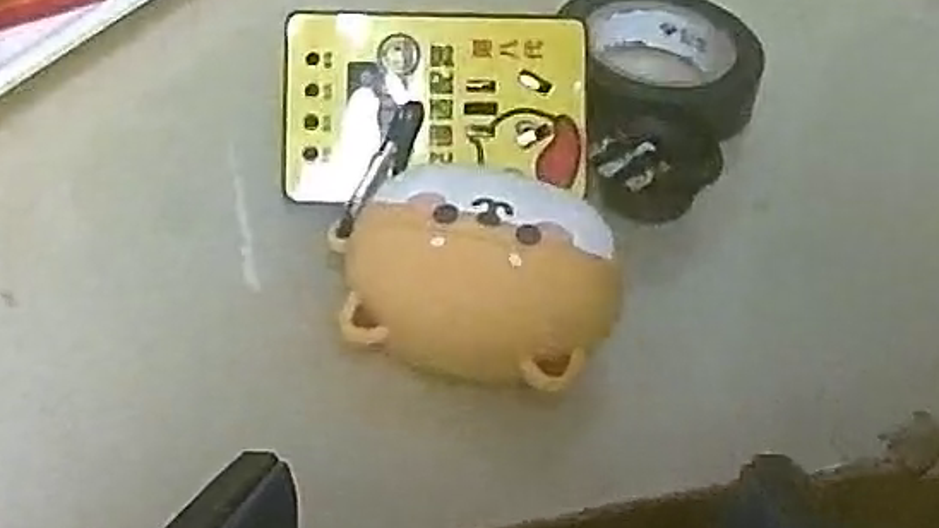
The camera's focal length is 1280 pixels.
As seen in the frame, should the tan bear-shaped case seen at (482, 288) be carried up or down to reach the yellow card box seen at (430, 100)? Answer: up
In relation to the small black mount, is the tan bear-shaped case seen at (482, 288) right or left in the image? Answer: left
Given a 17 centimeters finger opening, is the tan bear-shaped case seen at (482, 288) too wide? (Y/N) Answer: N.
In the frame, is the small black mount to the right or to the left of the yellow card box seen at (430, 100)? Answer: right
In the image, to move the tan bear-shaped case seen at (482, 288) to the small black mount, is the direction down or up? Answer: up
